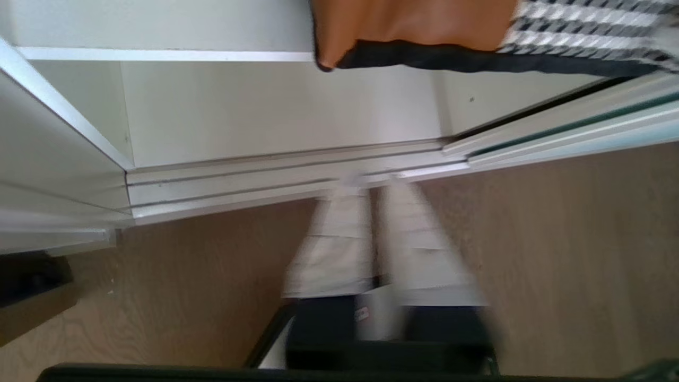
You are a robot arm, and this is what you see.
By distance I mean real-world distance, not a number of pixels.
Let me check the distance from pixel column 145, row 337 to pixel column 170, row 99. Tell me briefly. About 45.0 cm apart.
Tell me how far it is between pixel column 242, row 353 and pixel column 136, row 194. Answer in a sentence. They're about 38.0 cm apart.
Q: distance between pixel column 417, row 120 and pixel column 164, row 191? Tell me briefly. About 61.7 cm, straight-line.
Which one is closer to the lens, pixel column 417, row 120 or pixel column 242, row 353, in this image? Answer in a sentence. The closer one is pixel column 242, row 353.
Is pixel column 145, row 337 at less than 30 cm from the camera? Nope
